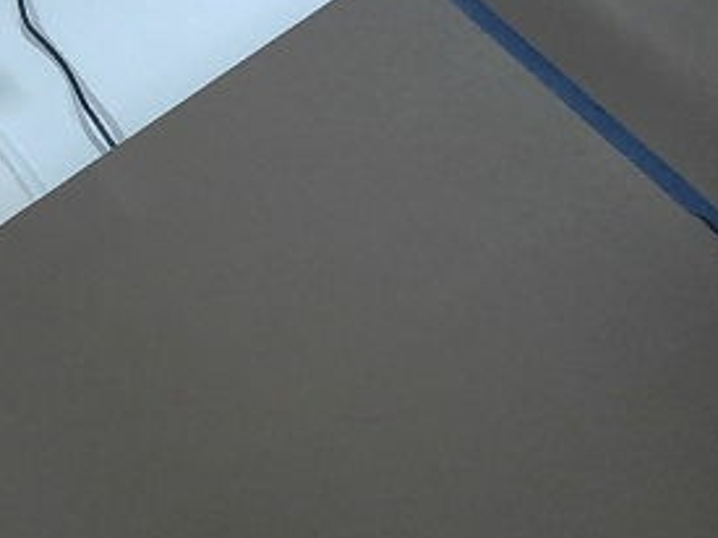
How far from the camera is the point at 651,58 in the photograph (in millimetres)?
569

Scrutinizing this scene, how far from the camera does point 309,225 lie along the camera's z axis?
21.50 inches

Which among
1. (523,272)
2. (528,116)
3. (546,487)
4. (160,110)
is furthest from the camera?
(160,110)

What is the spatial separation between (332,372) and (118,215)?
12.8cm

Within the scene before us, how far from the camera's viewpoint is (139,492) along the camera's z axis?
0.50 metres

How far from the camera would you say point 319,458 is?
49.7 cm

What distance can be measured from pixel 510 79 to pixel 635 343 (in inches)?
5.56

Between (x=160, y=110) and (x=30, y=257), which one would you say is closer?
(x=30, y=257)

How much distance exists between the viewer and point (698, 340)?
50.6 cm

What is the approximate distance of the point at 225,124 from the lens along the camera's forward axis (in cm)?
57.4

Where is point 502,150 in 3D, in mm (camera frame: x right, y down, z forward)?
(64, -54, 555)

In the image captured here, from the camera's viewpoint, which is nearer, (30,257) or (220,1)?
(30,257)

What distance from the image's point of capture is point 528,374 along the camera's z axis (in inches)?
19.90

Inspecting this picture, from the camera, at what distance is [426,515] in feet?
1.58

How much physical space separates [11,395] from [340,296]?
15.0 centimetres

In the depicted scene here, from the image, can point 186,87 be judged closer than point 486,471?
No

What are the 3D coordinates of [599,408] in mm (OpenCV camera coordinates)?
(96, 56, 496)

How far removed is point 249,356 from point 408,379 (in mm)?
69

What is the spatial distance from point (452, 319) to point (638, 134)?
12.2cm

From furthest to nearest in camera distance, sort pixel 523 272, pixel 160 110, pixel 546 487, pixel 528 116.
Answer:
pixel 160 110
pixel 528 116
pixel 523 272
pixel 546 487

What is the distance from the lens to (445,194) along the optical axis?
547 mm

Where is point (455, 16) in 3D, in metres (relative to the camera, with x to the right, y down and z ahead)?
(0.046, -0.121, 0.590)

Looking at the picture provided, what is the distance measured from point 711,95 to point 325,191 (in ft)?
0.58
